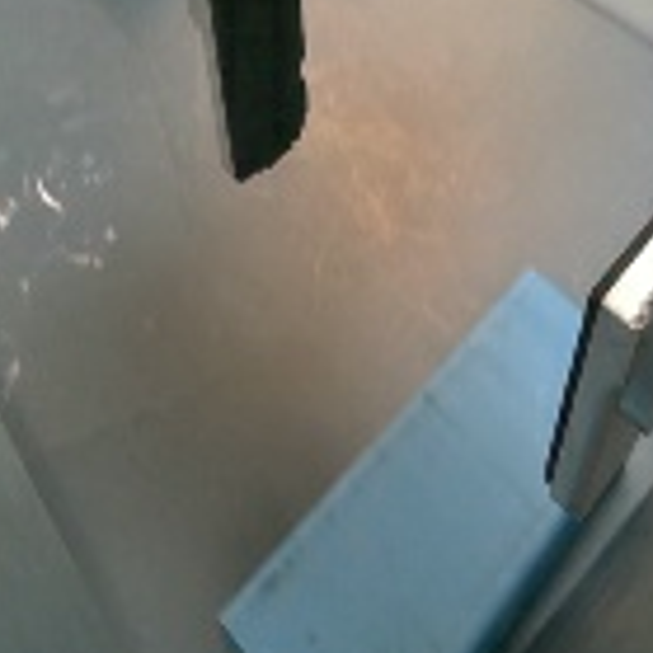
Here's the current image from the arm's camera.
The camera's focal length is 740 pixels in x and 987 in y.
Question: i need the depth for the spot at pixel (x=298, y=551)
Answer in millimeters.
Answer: about 149 millimeters

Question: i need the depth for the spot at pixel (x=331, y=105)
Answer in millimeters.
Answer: about 256 millimeters

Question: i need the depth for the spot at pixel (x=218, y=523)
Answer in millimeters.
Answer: about 181 millimeters

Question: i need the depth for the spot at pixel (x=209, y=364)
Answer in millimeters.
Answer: about 205 millimeters

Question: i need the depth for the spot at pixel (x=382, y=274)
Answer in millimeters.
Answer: about 219 millimeters

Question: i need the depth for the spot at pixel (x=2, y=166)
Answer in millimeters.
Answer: about 246 millimeters

